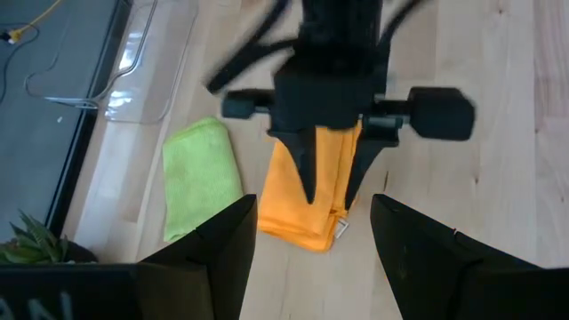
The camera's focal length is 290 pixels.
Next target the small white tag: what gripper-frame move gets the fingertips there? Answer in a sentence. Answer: You'd move 5.2 cm right, 12.1 cm down and 18.4 cm forward.
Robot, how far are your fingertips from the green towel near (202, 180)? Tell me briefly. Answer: Something like 29.3 cm.
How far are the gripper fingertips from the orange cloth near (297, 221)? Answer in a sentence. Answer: The gap is 21.1 cm.
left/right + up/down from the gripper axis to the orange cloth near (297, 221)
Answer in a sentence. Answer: The alignment correction needed for the orange cloth near (297, 221) in the end effector's frame is 0.1 cm right and 11.3 cm down.
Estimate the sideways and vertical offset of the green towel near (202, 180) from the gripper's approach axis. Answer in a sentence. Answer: To line the gripper up with the green towel near (202, 180) in its own frame, it should move 12.2 cm left and 9.5 cm down.
